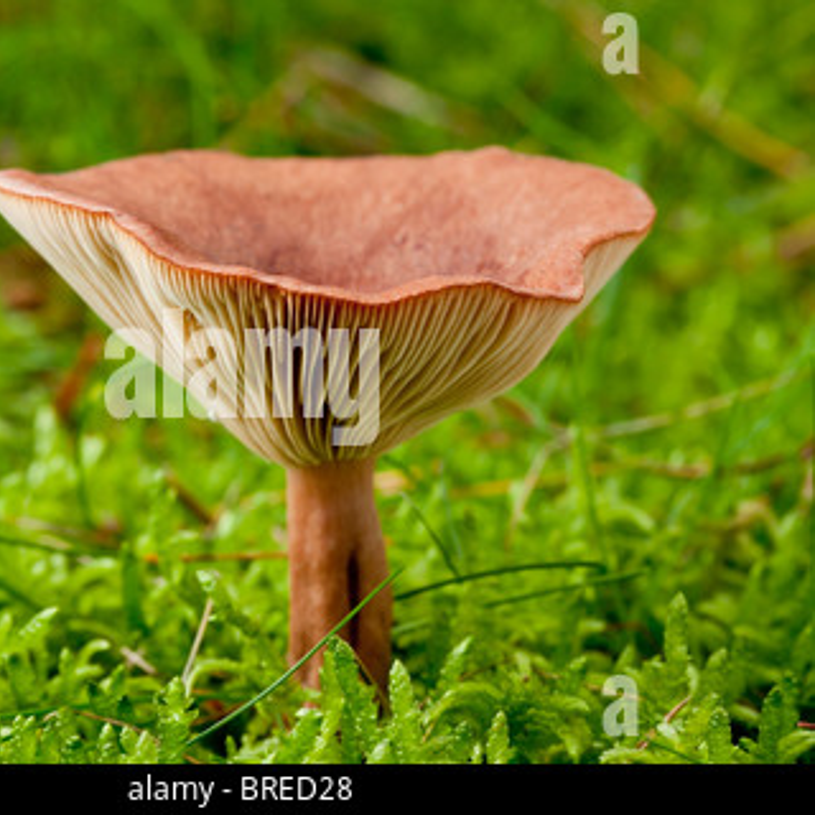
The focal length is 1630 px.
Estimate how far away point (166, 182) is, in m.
0.17
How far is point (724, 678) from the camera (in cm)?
16.5
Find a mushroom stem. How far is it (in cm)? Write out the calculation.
Pixel: (337, 564)
Endpoints: (327, 464), (380, 691)
Size in the image = sqrt((380 - 327)^2 + (691 - 464)^2) = 233 px
True size: about 2.3 cm
Depth = focal length * true size / size in the image = 1630 * 2.3 / 233 = 16.1 cm
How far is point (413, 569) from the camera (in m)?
0.19
